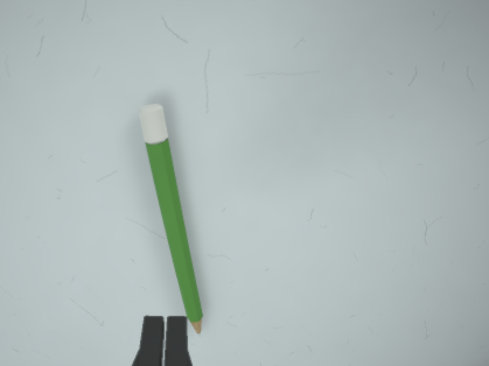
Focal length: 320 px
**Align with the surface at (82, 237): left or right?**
left

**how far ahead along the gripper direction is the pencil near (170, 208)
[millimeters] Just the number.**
42

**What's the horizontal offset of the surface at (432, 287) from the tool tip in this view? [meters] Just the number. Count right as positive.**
+0.153

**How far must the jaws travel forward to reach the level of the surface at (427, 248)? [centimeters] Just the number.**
4.5

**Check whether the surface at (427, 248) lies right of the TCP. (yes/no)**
yes

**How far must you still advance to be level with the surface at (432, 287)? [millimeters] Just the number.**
48

